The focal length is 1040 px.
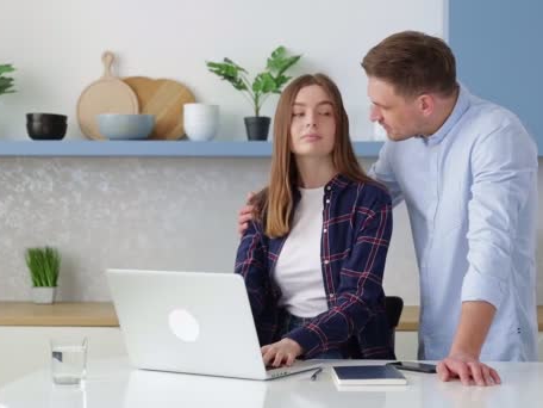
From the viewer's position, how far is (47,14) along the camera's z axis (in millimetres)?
4118

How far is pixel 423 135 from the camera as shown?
8.48ft

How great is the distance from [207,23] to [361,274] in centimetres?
191

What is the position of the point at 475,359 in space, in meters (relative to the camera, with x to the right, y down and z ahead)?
(0.41, 0.31, 2.09)

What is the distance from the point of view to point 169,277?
2.00 meters

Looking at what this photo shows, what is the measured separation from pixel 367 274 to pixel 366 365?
33 centimetres

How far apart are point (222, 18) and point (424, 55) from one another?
70.1 inches

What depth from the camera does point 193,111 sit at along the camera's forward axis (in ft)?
12.7

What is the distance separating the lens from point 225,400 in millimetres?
1848

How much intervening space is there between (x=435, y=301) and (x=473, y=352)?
41 cm

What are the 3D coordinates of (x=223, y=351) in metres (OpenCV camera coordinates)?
(-0.09, 0.28, 2.01)

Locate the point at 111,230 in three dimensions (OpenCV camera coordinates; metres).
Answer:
(-0.64, 0.11, 4.16)

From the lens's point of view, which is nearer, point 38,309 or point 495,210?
point 495,210

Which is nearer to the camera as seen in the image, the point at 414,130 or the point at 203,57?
the point at 414,130

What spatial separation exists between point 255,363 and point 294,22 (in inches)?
90.9

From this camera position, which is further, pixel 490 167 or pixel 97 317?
pixel 97 317

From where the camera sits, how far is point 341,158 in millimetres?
2640

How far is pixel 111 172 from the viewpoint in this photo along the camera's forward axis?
4165 mm

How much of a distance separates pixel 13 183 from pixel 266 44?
1.14 meters

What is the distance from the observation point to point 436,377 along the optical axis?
205 cm

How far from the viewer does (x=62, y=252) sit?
4.16m
